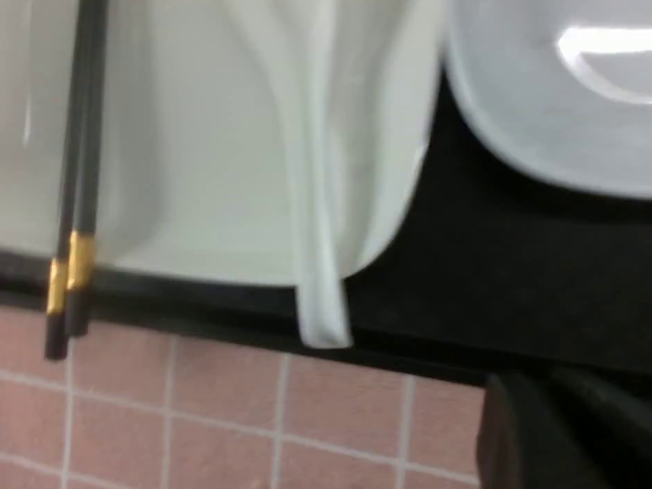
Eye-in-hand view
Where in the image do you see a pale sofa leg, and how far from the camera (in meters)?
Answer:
no pale sofa leg in view
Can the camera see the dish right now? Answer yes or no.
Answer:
yes
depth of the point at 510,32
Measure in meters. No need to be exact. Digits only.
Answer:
0.20
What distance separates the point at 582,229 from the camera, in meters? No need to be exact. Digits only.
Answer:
0.22
